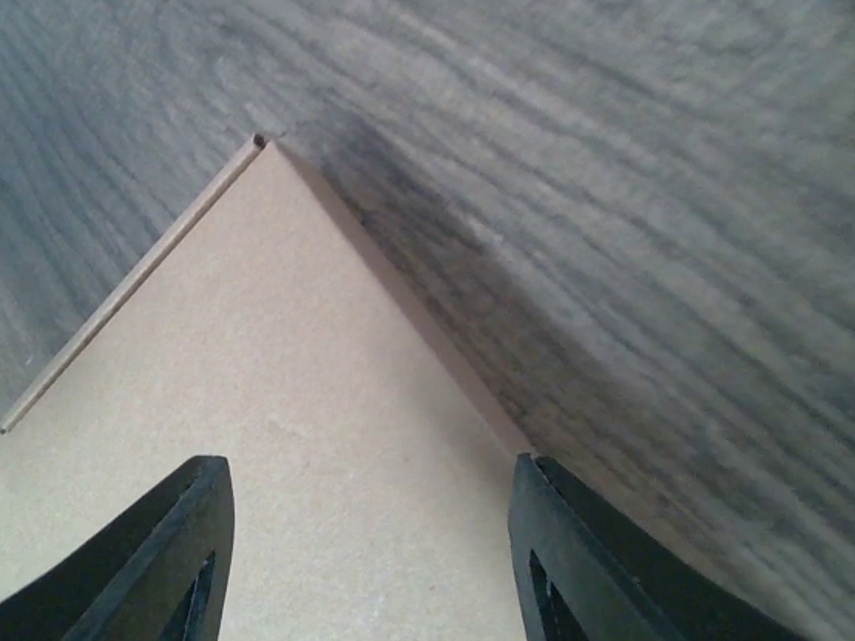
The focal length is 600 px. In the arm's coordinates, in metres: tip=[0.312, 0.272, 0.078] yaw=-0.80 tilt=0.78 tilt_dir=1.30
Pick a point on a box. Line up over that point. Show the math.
Box: pixel (263, 342)
Going straight down, the gripper lands at: (445, 471)
Error right in the picture: about -0.047 m
Error up in the picture: about 0.029 m
Picture right, in the arm's axes = (cos(yaw), sin(yaw)) = (cos(-0.80), sin(-0.80)) = (0.697, -0.717)
Picture up, in the arm's axes = (-sin(yaw), cos(yaw)) = (0.717, 0.697)
Move = error right * picture right + error up * picture up = -0.047 * (0.697, -0.717) + 0.029 * (0.717, 0.697) = (-0.012, 0.054) m
Goal = tip + move = (0.312, 0.272) + (-0.012, 0.054) = (0.300, 0.326) m
Distance to move = sqrt((-0.012)^2 + 0.054^2) = 0.055 m
Lined up already (within 0.02 m)? 0.055 >= 0.02, so no
